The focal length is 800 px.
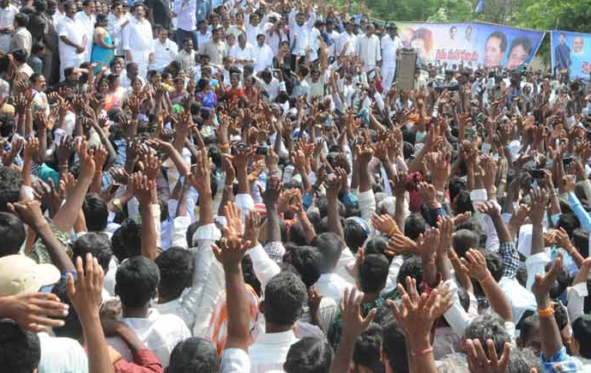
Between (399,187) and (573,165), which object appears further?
(573,165)

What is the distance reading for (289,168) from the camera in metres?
7.36

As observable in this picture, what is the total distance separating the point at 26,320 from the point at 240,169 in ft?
9.09

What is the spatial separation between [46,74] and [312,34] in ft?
19.3

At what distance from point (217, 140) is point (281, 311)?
4658 mm

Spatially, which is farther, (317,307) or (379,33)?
(379,33)

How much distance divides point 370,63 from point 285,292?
13.9 meters

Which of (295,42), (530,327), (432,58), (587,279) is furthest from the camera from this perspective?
(432,58)

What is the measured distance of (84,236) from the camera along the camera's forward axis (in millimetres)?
3801

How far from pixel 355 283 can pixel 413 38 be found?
22.6 metres

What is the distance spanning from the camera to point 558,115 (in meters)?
11.8

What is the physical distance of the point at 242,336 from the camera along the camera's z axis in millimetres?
2850

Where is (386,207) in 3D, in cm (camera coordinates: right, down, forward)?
(67, 15, 588)

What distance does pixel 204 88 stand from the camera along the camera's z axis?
11.1 m

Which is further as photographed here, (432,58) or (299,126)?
(432,58)

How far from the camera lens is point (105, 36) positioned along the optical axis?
12.2m

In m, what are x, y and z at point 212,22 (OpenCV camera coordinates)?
(-1.46, -2.89, 14.04)

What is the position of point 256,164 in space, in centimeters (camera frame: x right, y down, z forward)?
(-31, -18, 634)

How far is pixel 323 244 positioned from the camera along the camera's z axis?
13.5 ft

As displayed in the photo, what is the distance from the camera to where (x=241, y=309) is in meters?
2.92

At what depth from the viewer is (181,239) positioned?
4790 millimetres

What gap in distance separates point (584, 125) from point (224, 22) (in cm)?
662

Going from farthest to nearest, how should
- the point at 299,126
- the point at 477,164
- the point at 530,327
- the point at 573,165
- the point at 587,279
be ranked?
the point at 299,126 → the point at 573,165 → the point at 477,164 → the point at 587,279 → the point at 530,327
